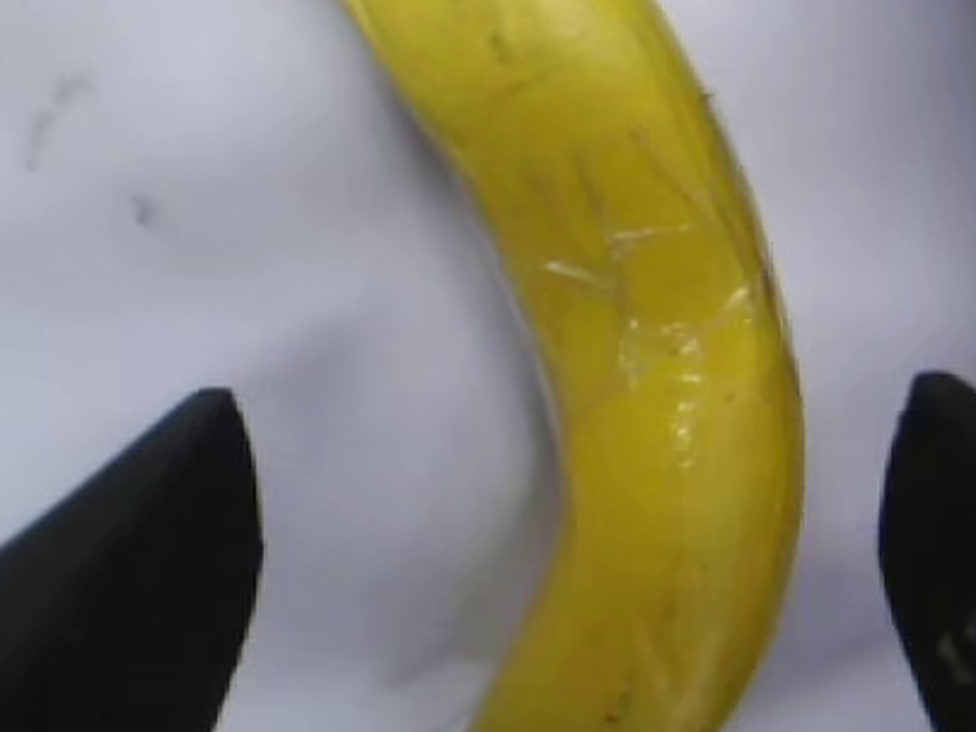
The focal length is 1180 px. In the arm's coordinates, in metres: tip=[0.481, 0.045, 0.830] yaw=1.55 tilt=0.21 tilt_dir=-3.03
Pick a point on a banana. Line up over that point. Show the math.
Banana: pixel (588, 254)
Where the gripper would land: (579, 454)
Offset right in the image ≈ 0.001 m
Offset up in the image ≈ 0.022 m
Image right, in the arm's axes = (cos(yaw), sin(yaw)) = (cos(1.55), sin(1.55)) = (0.021, 1.000)
Image up, in the arm's axes = (-sin(yaw), cos(yaw)) = (-1.000, 0.021)
Move = offset right × image right + offset up × image up = 0.001 × (0.021, 1.000) + 0.022 × (-1.000, 0.021) = (-0.022, 0.001) m
New position = tip + move = (0.481, 0.045) + (-0.022, 0.001) = (0.459, 0.046) m
Length of the move = √((-0.022)² + 0.001²) = 0.022 m
Already lined up (within 0.02 m)? 0.022 ≥ 0.02, so no
